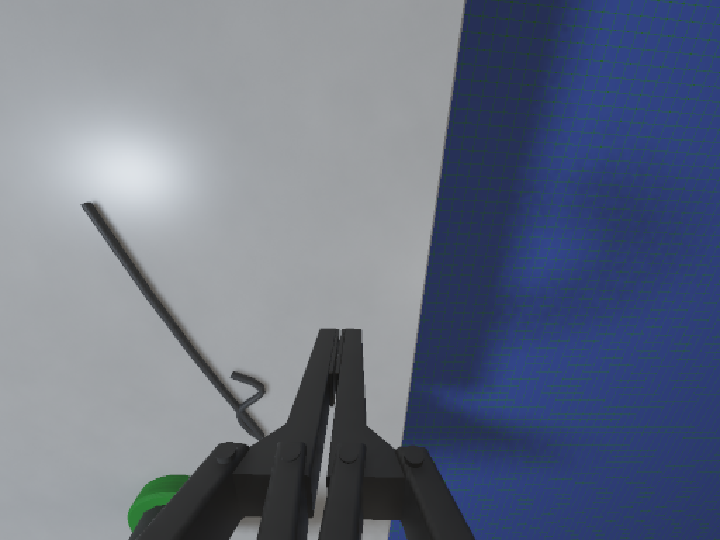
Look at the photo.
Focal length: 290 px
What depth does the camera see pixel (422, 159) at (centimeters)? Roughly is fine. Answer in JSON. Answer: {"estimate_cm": 21}
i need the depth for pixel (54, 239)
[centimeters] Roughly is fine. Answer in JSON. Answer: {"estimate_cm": 21}
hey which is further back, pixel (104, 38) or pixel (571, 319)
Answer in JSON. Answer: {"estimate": "pixel (571, 319)"}
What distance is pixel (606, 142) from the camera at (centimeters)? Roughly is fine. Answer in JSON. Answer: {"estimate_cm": 79}
